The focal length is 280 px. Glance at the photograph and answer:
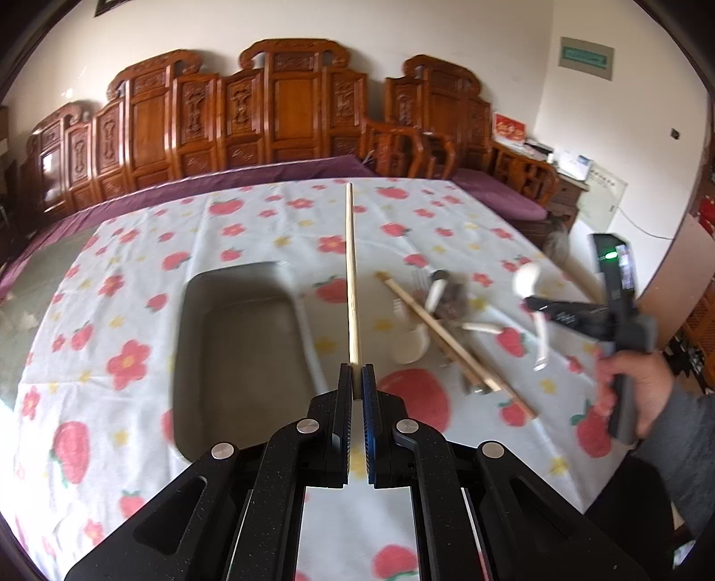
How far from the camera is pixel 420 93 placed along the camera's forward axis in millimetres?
1099

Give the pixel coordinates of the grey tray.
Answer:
[209,322]

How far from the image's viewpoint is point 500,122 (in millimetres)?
1274

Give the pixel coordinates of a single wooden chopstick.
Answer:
(351,277)

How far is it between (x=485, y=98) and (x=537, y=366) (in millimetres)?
1719

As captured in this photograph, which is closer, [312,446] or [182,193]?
[312,446]

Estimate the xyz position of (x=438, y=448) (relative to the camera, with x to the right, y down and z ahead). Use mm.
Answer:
(21, 38, 64)

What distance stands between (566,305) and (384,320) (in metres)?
0.212

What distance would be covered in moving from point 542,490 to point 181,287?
0.410 meters

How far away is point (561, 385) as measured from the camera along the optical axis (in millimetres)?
266

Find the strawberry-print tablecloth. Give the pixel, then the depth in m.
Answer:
(250, 214), 0.483 m

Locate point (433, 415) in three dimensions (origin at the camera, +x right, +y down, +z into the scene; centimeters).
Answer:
(7.2, 10.5, 23.7)

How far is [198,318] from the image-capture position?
0.269m

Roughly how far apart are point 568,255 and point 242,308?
201.9 centimetres

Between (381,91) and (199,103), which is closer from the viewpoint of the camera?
(199,103)

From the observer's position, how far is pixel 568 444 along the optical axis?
0.208 m

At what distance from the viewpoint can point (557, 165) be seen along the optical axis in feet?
4.334

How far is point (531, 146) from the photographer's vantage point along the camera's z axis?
1341mm

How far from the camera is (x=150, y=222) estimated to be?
1.493 feet

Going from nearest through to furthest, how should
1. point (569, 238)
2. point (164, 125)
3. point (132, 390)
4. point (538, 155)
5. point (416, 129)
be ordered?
1. point (132, 390)
2. point (416, 129)
3. point (164, 125)
4. point (538, 155)
5. point (569, 238)
